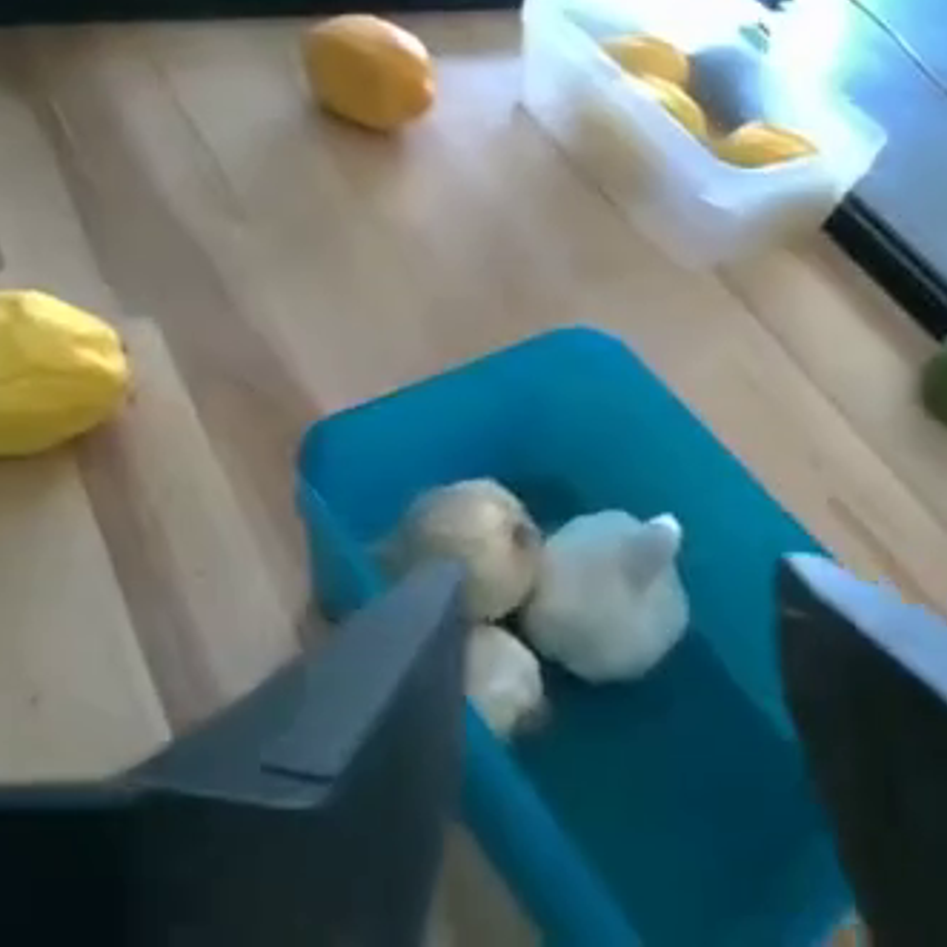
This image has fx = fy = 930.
Question: Someone wants to drag the yellow lemon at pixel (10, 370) to the teal basket at pixel (645, 819). Do they drag it right or left in the picture?
Answer: right

Question: Is advancing the gripper 77 mm enough to take its fingertips past the teal basket at pixel (645, 819)?
Answer: nope

Question: Would a 400 mm advance of the gripper push its fingertips past the spot where they're even with the yellow lemon?
Answer: yep

Question: Does the teal basket at pixel (645, 819) need to move down or up in the image so that it reaches the yellow lemon?
Answer: up

